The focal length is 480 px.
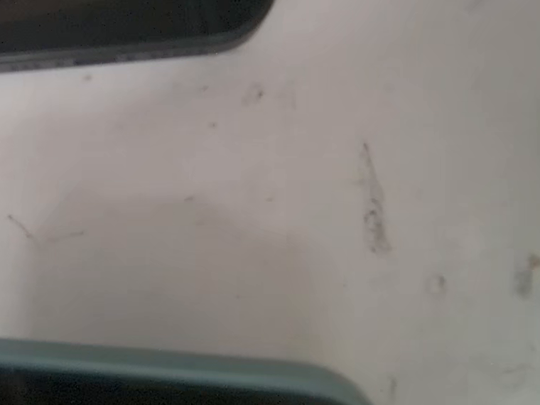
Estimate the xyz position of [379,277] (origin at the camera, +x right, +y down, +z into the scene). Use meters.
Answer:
(0.020, 0.015, 0.108)

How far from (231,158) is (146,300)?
32 mm

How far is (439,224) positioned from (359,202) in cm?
1.6

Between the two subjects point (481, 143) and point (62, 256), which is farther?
point (481, 143)

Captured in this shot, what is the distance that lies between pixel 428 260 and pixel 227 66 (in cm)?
5.5

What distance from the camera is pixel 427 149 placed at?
0.367 feet

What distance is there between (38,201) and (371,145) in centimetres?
6.8

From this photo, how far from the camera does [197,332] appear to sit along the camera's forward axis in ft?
0.32

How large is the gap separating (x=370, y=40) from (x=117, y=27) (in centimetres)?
5.1

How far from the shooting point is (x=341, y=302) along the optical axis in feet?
0.35

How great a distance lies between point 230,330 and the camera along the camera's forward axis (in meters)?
0.10

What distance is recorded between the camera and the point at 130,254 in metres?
0.09

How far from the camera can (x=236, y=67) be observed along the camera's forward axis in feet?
0.34

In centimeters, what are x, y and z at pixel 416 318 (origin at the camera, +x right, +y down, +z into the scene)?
(2.8, 2.3, 10.9)

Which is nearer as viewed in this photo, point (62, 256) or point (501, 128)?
point (62, 256)

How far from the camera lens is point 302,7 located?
107 mm

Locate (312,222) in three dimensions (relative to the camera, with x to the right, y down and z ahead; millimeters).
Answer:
(7, 4, 105)

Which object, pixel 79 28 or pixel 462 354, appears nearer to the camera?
pixel 79 28

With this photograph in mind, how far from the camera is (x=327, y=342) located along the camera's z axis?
104 millimetres

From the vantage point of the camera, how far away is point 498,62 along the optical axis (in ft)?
0.38

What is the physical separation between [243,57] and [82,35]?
3.2 cm
